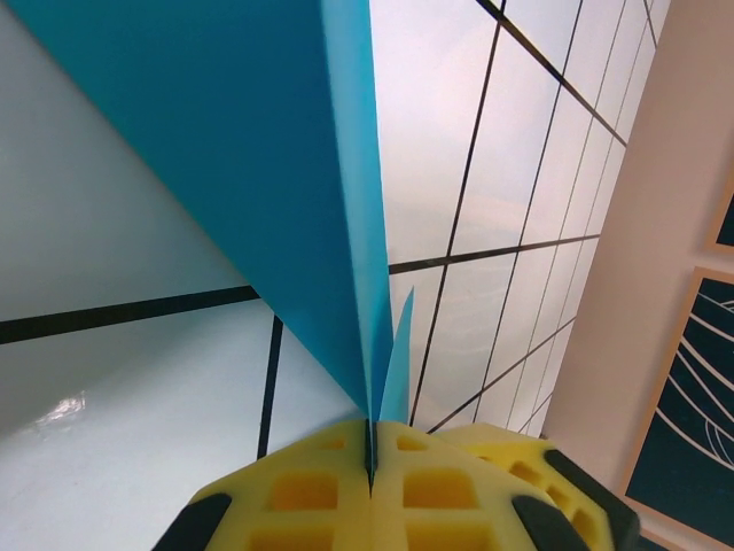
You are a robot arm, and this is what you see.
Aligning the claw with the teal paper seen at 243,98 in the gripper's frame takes 2 cm to the left and 7 cm up.
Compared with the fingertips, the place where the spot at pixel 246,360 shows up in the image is higher.
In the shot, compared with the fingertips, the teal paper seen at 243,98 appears higher.
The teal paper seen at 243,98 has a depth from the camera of 7 cm.
